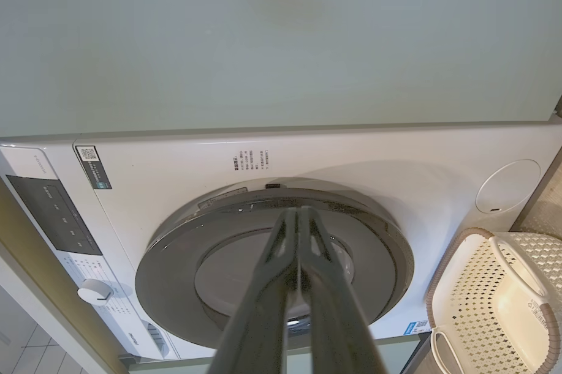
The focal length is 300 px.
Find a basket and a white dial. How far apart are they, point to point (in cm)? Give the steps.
Basket: at (527, 316), depth ≈ 53.3 cm
White dial: at (94, 291), depth ≈ 49.0 cm
Difference in the image plane ≈ 76.7 cm
Depth difference = 53.3 − 49.0 = 4.3 cm
Total distance = √(difference in the image plane² + depth difference²) = √(76.7² + 4.3²) = 76.8 cm
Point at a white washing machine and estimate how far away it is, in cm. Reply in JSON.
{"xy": [154, 205], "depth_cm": 40.3}
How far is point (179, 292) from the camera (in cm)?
49.0
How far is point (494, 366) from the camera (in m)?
0.531
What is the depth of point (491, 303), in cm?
60.4
